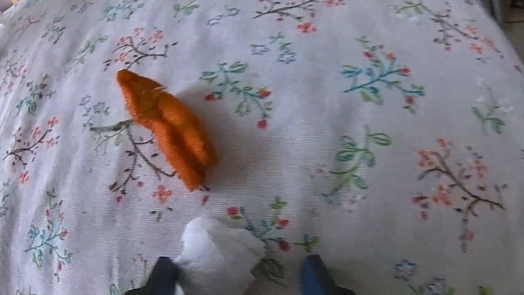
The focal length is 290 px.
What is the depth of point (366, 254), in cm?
10.9
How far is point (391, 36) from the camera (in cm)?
14.1
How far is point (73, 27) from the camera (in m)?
0.207
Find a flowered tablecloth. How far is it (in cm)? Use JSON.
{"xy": [359, 112], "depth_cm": 13.0}
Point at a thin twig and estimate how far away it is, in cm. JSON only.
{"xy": [112, 128], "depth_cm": 15.7}
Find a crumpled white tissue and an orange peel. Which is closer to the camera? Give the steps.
Crumpled white tissue: pixel (219, 267), depth ≈ 10.4 cm
Orange peel: pixel (170, 128), depth ≈ 12.8 cm
Compare the depths: 10.4 < 12.8
Closer to the camera: crumpled white tissue
